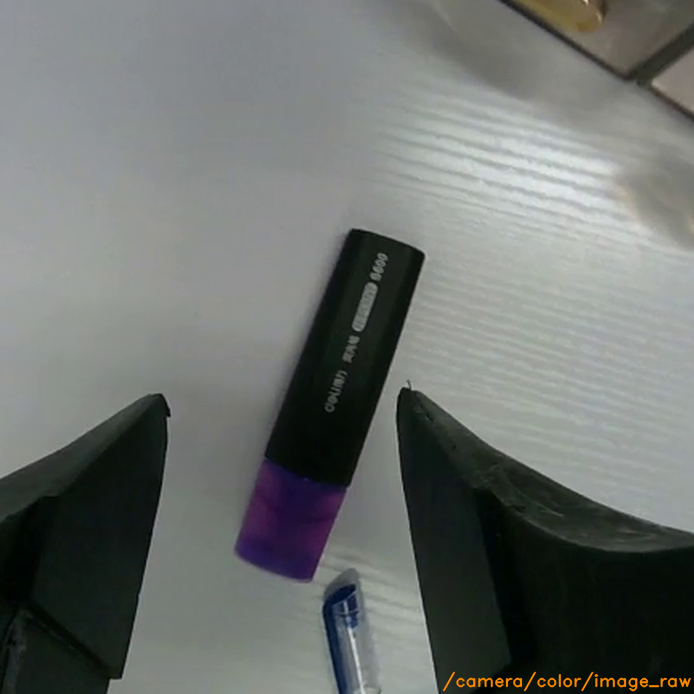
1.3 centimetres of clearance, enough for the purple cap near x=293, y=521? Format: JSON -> {"answer": false}
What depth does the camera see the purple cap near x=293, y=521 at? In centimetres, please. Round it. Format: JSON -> {"answer_cm": 18}
